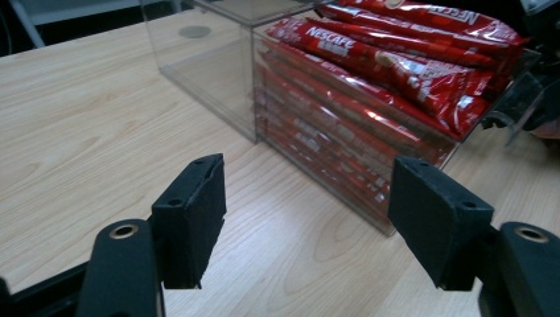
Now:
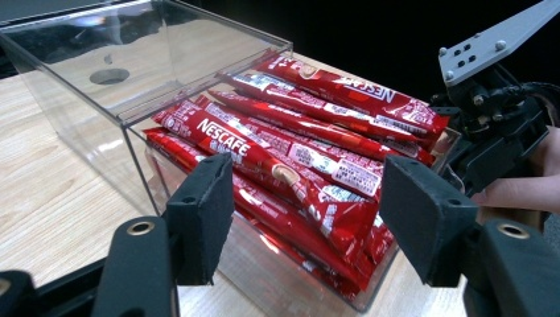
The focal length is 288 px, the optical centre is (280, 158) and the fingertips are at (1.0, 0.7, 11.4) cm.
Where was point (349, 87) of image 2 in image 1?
[433, 13]
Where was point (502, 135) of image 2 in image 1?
out of view
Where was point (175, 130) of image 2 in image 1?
[285, 38]
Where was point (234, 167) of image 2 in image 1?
[337, 63]
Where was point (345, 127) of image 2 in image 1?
[430, 42]
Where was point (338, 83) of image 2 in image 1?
[423, 10]
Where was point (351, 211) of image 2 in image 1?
[445, 82]
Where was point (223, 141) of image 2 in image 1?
[331, 40]
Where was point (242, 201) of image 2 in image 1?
[347, 82]
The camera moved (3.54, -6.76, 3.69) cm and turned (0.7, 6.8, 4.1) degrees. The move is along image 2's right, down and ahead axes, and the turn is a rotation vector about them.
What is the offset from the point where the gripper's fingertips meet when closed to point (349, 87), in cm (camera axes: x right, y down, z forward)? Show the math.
Same point in image 1: (433, 13)
Lens distortion: small
With the camera's turn undone = (433, 13) rotated by (-0.7, -6.8, -4.1) degrees = (381, 16)
Parallax in y = 16 − 87 = -71 px
Pixels from centre = 16 − 158 = -142 px
Depth = (focal length × move down − pixels from centre × move ahead) / parallax = (288 × (-6.76) − (-142) × 3.69) / (-71) = (-1946.88 − (-523.98)) / (-71) = -1422.9 / (-71) = 20.0 cm
Right of the camera = (x − centre x) × depth / focal length = (349 − 280) × 20.0 / 288 = 4.8 cm
Down from the camera = (y − centre y) × depth / focal length = (87 − 158) × 20.0 / 288 = -4.9 cm
Offset = (right, down, depth) − fingertips = (4.8, -4.9, 20.0) − (1.0, 0.7, 11.4) = (3.8, -5.6, 8.6) cm
Between the fingers? no
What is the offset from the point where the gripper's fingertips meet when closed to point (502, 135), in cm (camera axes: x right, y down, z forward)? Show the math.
Same point in image 1: out of view, so can't triangulate
Depth by eye ≈ 20.6 cm
Right of the camera ≈ 16.1 cm
Down from the camera ≈ -1.7 cm
Offset = (right, down, depth) − fingertips = (16.1, -1.7, 20.6) − (1.0, 0.7, 11.4) = (15.1, -2.4, 9.2) cm
Between the fingers? no
